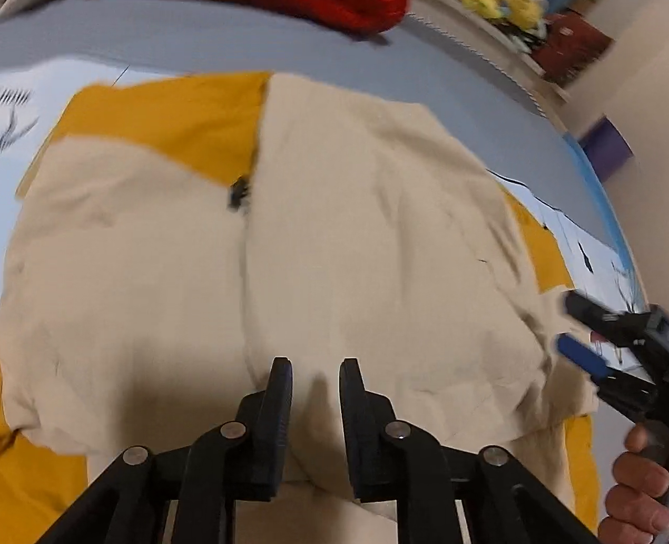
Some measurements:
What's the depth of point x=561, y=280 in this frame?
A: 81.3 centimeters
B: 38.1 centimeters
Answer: B
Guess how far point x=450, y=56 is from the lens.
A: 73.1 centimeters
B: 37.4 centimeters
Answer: A
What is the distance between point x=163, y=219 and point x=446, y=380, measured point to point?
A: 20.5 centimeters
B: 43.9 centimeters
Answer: A
